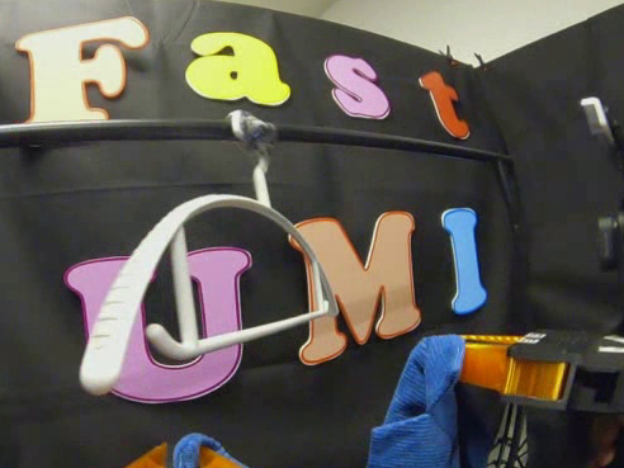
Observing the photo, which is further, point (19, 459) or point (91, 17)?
point (91, 17)

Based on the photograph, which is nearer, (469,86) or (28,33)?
(28,33)

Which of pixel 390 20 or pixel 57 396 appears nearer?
pixel 57 396

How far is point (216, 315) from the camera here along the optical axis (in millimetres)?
673

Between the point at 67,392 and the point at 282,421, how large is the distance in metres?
0.401

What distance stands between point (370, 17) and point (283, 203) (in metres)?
1.623

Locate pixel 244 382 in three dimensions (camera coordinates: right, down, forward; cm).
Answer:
(-10.9, 30.1, 67.7)

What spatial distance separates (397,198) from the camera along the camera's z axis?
0.923 meters

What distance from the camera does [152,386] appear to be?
59.8 cm

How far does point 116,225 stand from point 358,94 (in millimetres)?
685

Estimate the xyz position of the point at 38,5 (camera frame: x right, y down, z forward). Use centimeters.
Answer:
(-51.9, -58.2, 59.1)

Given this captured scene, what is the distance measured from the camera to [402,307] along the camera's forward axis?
87.5 cm

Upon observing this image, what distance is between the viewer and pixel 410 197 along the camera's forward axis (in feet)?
3.100

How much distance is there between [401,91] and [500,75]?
56.7 cm

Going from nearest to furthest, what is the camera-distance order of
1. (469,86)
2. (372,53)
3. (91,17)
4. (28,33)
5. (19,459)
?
(19,459), (28,33), (91,17), (372,53), (469,86)

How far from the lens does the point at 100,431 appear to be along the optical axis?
0.533 metres

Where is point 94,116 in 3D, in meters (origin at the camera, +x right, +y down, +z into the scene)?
(-0.366, -0.246, 0.612)

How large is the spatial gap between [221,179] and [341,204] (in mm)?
260

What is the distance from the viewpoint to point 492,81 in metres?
1.328

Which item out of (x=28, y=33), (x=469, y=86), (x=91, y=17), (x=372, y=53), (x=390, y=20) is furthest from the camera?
(x=390, y=20)

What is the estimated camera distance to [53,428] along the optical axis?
0.490m

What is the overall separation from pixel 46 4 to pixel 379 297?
3.316ft

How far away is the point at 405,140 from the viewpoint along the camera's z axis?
43.6 centimetres
